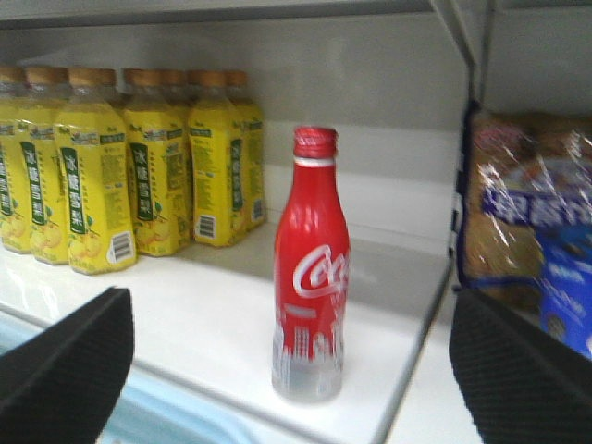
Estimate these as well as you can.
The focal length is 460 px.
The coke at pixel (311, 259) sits 28.5 centimetres from the camera.
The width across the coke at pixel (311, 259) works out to 4.8 centimetres.
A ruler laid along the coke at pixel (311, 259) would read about 18.6 centimetres.
